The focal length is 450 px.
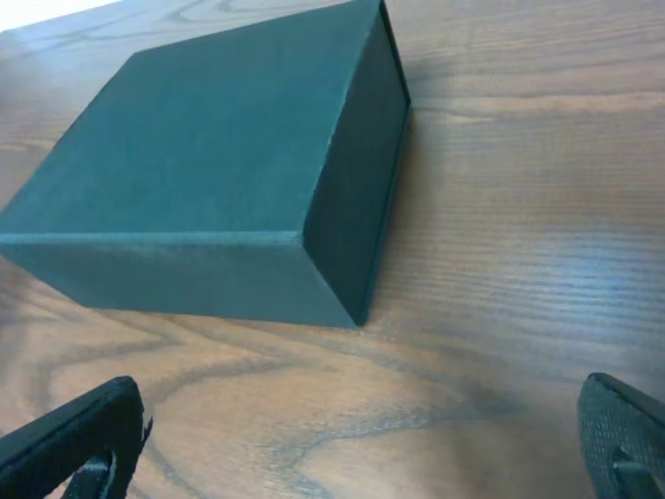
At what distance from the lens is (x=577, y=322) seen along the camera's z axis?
7.82 inches

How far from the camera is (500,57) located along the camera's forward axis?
322 mm

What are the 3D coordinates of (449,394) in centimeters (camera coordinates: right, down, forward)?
(5.3, 6.6, 20.2)

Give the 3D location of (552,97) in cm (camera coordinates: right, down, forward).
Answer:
(14.2, -9.8, 28.1)

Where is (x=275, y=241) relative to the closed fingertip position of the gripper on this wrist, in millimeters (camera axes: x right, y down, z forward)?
(-27, -37, 84)

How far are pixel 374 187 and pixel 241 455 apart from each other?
155 millimetres

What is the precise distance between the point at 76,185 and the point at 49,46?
63.3 cm

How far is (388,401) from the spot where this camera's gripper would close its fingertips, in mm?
123

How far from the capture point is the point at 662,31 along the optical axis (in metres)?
0.28

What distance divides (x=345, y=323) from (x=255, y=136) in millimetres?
103

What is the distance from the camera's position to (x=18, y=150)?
52.9cm

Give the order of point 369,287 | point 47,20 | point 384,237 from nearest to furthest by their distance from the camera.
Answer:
point 369,287
point 384,237
point 47,20

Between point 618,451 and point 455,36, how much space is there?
0.35 m

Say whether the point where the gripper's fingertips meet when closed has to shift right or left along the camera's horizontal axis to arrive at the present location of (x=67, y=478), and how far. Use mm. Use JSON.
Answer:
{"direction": "left", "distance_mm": 50}

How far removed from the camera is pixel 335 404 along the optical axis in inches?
8.62

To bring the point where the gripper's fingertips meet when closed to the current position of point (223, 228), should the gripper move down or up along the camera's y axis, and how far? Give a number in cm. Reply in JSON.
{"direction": "up", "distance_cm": 4.3}

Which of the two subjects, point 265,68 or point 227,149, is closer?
point 227,149

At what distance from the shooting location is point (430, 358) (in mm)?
215

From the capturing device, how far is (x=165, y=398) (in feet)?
0.84

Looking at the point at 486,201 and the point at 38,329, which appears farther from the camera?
the point at 38,329

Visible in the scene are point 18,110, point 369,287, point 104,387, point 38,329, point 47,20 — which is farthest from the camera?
point 47,20

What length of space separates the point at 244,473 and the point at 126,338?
0.424 ft

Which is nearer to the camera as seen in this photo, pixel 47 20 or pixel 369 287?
pixel 369 287

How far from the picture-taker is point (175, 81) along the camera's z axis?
28.8cm

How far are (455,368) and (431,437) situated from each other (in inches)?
1.29

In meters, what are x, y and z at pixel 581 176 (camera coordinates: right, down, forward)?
(0.137, -0.040, 0.240)

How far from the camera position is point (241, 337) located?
26.2 cm
